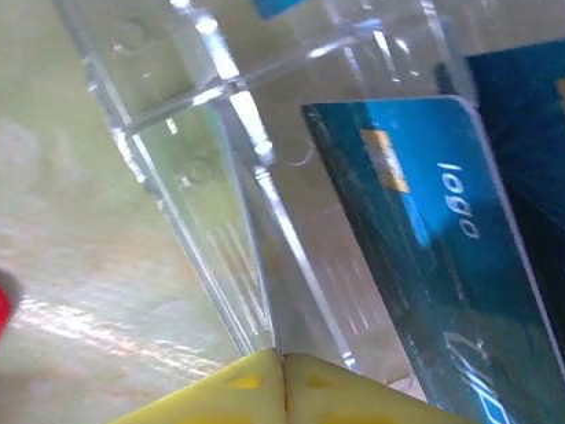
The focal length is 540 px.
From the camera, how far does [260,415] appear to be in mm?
72

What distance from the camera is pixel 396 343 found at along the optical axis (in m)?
0.156

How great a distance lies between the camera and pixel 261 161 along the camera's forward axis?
137 mm

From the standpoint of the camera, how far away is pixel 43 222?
0.449ft

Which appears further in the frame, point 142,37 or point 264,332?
point 264,332

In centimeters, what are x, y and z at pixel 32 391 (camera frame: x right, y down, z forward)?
(-6.9, 5.0, 15.0)

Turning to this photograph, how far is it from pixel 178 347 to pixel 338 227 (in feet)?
0.181

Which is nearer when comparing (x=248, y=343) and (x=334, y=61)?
(x=334, y=61)

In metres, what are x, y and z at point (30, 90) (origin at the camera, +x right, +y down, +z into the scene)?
(-0.061, -0.030, 0.127)

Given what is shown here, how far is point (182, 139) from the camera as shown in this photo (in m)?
0.134

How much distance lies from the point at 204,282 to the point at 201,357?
0.022m

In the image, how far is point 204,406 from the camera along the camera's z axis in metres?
0.074

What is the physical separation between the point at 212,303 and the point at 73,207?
0.146ft

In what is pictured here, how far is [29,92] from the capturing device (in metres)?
0.127

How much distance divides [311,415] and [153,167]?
0.271ft

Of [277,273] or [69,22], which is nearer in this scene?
[69,22]

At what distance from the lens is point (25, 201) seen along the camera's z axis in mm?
135

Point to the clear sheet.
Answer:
(176,87)
